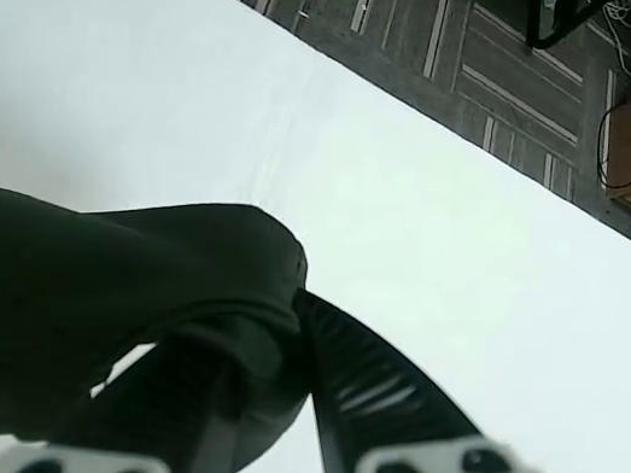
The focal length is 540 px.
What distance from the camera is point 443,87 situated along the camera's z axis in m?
1.333

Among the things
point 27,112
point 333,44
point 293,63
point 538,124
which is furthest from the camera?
point 538,124

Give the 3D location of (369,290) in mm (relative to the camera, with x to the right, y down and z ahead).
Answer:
(36, 35, 357)

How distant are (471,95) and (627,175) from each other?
51.6 centimetres

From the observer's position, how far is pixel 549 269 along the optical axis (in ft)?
1.416

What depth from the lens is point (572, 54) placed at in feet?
5.164

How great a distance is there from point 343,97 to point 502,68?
3.985ft

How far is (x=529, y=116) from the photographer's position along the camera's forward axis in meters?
1.446

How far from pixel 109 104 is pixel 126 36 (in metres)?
0.045

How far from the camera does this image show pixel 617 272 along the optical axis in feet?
1.527

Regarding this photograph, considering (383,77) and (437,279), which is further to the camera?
(383,77)

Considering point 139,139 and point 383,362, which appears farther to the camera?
point 139,139

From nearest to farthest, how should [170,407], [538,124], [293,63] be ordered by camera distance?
[170,407] → [293,63] → [538,124]

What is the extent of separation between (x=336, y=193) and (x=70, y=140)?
0.162 meters

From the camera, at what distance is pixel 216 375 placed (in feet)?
0.327

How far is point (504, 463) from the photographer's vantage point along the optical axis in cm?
7.8

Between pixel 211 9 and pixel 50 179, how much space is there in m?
0.150

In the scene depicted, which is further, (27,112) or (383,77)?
(383,77)

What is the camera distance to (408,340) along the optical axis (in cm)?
36.2

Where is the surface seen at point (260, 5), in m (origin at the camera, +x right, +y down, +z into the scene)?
(-0.119, -0.494, 1.151)

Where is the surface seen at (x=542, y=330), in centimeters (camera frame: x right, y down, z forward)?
(17.1, 7.1, 41.6)

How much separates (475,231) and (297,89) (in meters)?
0.168

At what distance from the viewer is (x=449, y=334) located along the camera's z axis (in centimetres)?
37.7
